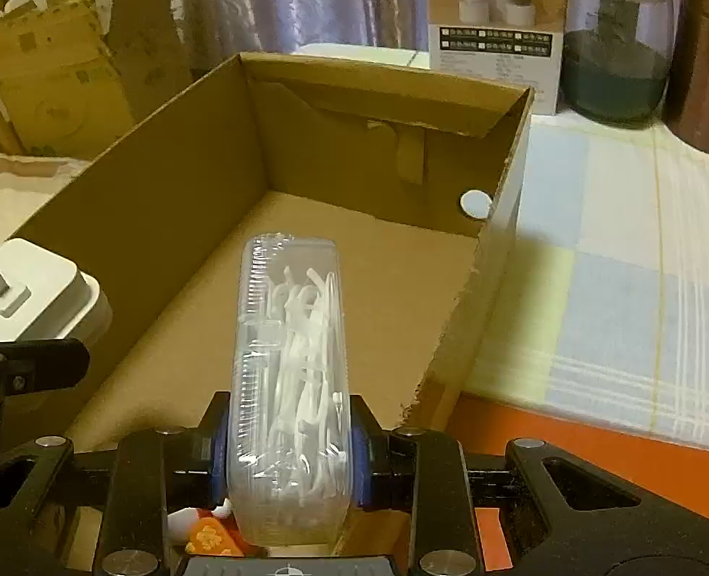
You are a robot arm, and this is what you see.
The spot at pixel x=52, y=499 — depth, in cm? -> 6.9
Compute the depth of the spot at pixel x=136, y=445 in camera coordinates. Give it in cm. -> 8.8
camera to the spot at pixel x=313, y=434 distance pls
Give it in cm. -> 11.3
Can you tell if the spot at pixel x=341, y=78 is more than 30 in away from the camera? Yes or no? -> No.
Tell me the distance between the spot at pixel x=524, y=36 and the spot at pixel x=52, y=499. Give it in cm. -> 51.4
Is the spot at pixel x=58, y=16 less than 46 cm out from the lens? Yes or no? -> No.
